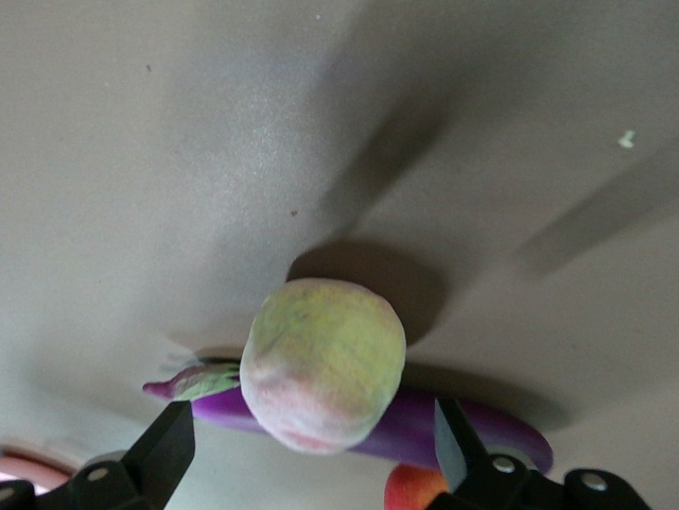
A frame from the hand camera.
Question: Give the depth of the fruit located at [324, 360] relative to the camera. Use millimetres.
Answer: 167

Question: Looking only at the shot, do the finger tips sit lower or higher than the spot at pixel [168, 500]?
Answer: higher

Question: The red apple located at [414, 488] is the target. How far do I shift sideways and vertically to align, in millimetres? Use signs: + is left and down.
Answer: -56, 92

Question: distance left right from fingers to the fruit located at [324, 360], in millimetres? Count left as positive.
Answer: -4

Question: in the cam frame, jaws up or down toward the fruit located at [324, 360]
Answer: up

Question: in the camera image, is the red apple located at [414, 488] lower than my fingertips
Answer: yes

